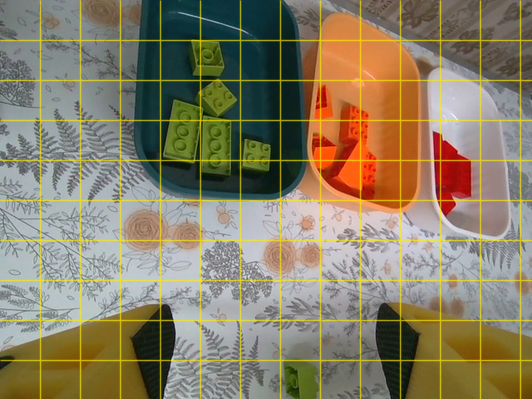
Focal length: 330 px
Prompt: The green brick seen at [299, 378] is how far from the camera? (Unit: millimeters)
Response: ~316 millimeters

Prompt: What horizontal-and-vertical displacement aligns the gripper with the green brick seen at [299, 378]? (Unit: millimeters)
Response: right by 28 millimeters and down by 224 millimeters

